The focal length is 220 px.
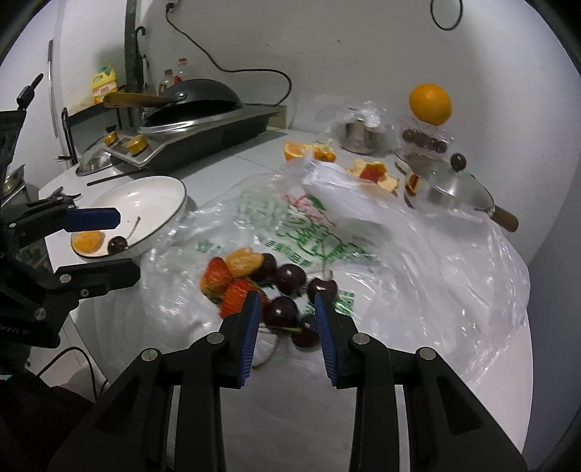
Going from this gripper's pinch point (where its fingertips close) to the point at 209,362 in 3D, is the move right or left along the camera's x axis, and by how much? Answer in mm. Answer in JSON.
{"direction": "left", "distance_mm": 27}

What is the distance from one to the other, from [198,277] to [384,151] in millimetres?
530

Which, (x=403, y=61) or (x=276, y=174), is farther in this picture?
(x=403, y=61)

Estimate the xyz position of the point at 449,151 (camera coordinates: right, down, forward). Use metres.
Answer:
(0.330, -0.174, 0.344)

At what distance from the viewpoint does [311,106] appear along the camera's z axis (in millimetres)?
579

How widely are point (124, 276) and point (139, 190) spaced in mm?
269

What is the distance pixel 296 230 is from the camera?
0.254 m

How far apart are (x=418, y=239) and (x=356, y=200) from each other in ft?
0.210

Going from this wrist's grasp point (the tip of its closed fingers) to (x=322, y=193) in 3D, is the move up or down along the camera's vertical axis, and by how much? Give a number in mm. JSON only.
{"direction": "up", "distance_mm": 75}

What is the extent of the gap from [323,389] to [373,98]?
0.625 metres

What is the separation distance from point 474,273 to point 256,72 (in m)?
0.756

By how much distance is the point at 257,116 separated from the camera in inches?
18.10

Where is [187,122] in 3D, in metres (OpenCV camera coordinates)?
(-0.201, -0.230, 0.374)

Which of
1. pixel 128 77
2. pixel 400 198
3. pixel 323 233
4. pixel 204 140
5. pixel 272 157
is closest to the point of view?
pixel 323 233

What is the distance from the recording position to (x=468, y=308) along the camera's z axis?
122 millimetres

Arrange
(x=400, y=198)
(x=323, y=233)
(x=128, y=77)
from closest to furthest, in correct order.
1. (x=323, y=233)
2. (x=400, y=198)
3. (x=128, y=77)

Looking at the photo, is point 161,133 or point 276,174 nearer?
point 276,174

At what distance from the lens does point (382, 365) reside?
0.063m

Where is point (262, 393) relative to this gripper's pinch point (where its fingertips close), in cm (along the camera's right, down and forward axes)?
(-1.9, 7.6, 0.2)

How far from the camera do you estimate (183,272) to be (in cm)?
20.7

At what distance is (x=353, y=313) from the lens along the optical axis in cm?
18.5

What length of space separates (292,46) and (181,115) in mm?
388

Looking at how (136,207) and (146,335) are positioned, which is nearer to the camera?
(146,335)

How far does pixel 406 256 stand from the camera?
18.3cm

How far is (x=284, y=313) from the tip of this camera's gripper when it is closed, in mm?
38

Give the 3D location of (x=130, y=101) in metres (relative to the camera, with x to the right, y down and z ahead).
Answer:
(-0.298, -0.257, 0.286)

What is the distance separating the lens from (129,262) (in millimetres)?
105
